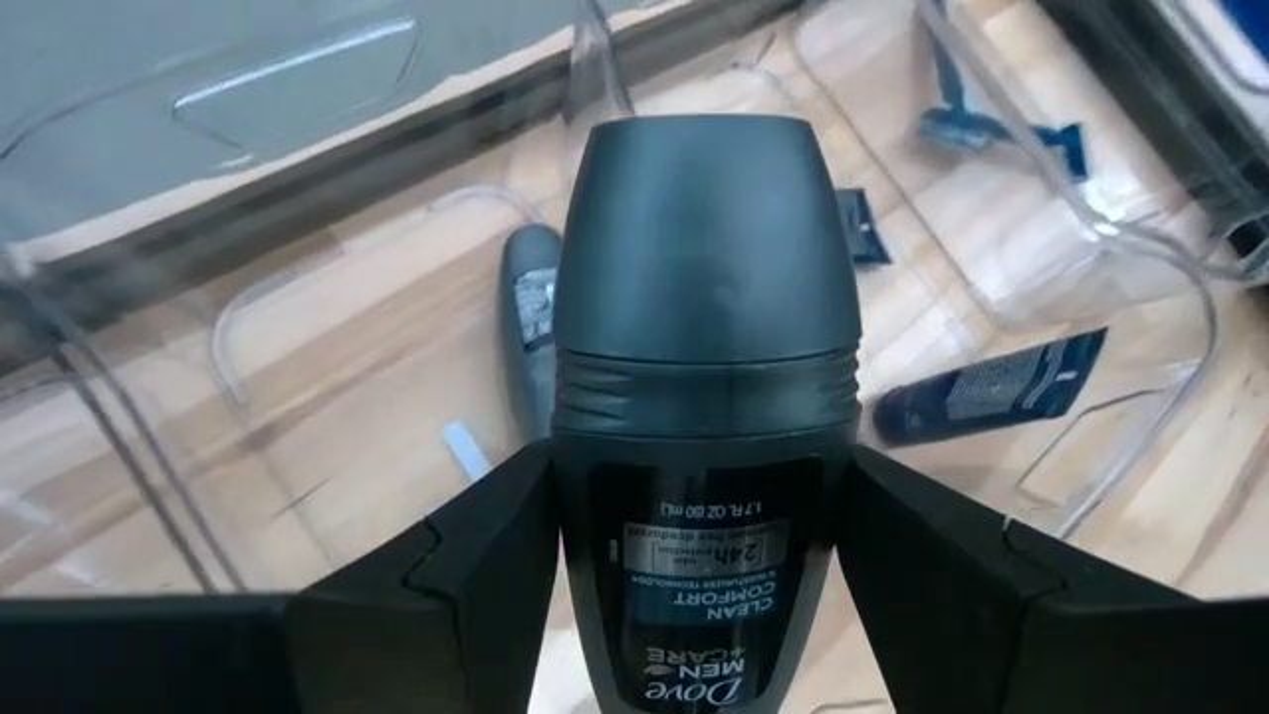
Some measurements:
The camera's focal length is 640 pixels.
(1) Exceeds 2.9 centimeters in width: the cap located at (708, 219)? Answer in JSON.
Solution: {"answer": true}
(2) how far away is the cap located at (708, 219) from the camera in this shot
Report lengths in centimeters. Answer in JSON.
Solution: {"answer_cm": 8.0}
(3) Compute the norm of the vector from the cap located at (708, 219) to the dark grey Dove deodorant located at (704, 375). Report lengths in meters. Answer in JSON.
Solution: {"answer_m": 0.020}
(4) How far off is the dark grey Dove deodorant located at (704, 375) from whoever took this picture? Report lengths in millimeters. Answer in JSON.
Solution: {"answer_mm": 80}
